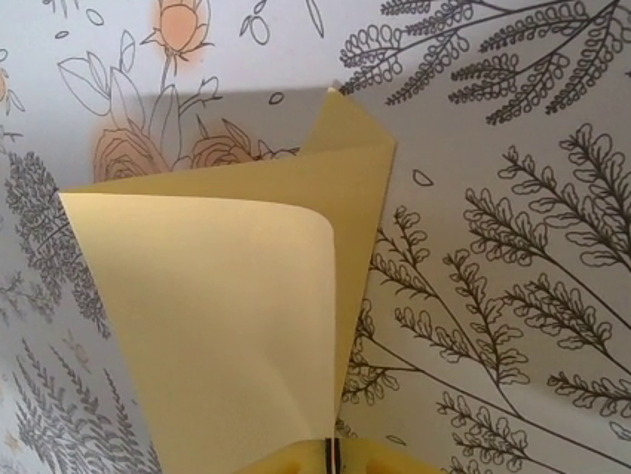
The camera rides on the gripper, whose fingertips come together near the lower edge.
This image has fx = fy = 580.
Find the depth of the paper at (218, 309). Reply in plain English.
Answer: About 0.14 metres from the camera.
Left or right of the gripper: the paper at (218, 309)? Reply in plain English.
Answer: Left.
